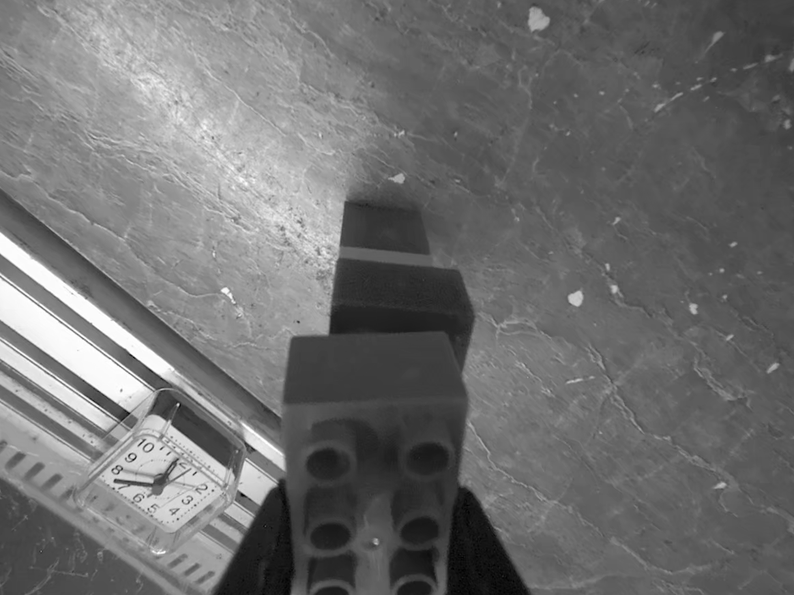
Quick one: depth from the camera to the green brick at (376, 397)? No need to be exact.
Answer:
3 in.
